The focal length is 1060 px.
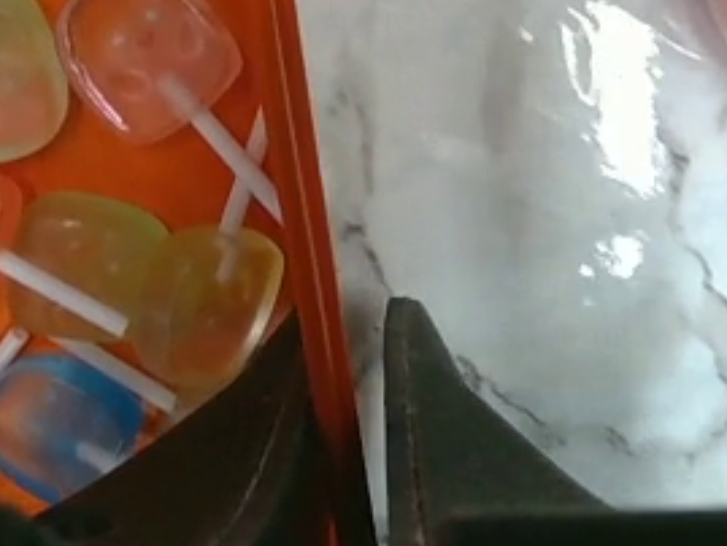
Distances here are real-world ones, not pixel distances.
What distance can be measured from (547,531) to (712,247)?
0.456 feet

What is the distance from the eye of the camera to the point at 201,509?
79 mm

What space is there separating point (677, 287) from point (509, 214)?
31 mm

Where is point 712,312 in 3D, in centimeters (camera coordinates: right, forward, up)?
(5.6, 16.8, -0.6)

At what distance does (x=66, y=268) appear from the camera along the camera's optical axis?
14.5cm

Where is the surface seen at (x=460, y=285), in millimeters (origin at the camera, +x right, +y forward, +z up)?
(15, 162, -2)

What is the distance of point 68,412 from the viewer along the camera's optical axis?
0.151 meters

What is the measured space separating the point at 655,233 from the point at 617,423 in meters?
0.034

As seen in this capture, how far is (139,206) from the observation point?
143 mm

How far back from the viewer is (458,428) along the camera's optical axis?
96mm

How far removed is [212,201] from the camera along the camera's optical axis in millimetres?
143

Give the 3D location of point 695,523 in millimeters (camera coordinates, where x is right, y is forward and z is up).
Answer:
(11, 34, -8)

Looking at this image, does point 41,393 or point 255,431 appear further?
point 41,393

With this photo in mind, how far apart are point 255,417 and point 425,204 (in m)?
0.063

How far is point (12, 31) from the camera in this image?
132mm

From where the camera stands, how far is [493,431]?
9.7cm

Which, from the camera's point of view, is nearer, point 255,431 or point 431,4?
point 255,431

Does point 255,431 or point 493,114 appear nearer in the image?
point 255,431

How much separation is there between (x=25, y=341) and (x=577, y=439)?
0.288 ft

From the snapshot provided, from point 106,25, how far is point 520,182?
0.063 m

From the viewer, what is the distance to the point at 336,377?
12.4 centimetres
